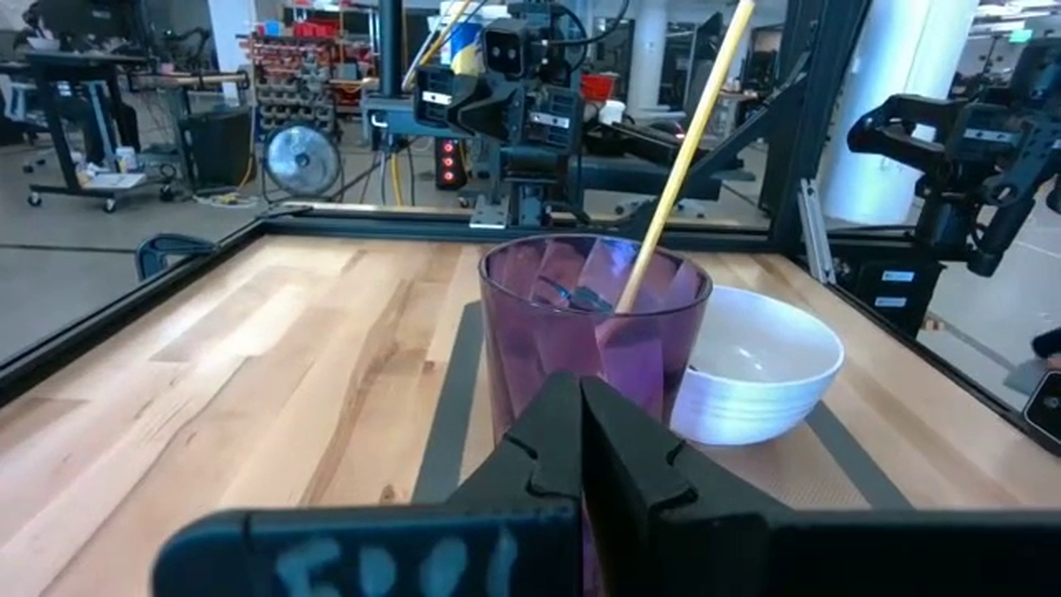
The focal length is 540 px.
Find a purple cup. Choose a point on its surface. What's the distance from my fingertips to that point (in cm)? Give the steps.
Where the fingertips would meet: pixel (585, 398), depth ≈ 11.0 cm
Purple cup: pixel (551, 276), depth ≈ 27.0 cm
Forward = object depth - fingertip depth = 27.0 - 11.0 = 16.0 cm
Right of the fingertips ≈ -0.2 cm
Down from the fingertips ≈ -3.3 cm
Straight-line distance = √(forward² + right² + down²) = √(16.0² + (-0.2)² + (-3.3)²) = 16.3 cm
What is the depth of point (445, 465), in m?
0.38
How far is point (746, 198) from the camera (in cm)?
92.3
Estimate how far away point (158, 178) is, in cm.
373.5
